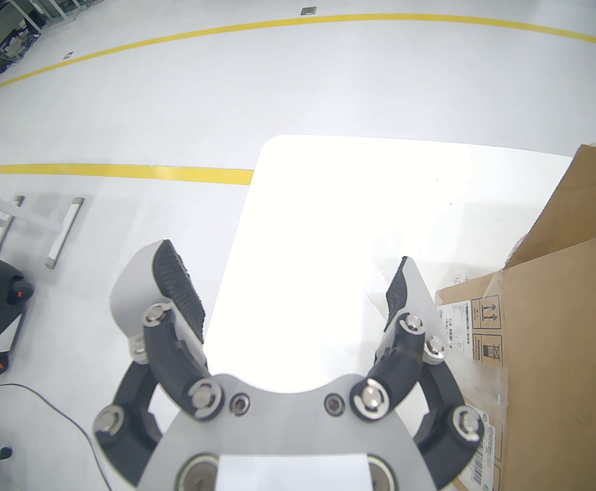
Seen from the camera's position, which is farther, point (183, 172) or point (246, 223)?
point (183, 172)

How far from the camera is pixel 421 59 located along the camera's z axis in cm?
136.5

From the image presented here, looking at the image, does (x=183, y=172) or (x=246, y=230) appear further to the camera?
(x=183, y=172)

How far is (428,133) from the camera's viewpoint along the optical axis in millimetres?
1187

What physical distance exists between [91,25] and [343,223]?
4.040 metres

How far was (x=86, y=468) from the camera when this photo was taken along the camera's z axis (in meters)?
0.837

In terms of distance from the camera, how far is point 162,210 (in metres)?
1.228

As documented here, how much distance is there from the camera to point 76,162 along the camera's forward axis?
1460 mm

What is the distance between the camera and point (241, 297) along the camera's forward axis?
0.401 metres

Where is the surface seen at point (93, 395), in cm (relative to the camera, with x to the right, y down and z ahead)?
(-98.7, 72.5, 95.0)

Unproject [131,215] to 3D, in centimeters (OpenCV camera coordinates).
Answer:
(-97.6, -17.7, 124.5)

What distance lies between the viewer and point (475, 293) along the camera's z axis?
24.8 centimetres

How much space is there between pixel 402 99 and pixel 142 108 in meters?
1.775

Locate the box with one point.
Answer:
(535, 303)

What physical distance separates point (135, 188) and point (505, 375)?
5.565ft

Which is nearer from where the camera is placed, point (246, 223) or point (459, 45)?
point (246, 223)

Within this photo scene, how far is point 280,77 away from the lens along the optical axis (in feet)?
4.771

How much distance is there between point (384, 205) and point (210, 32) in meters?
2.341
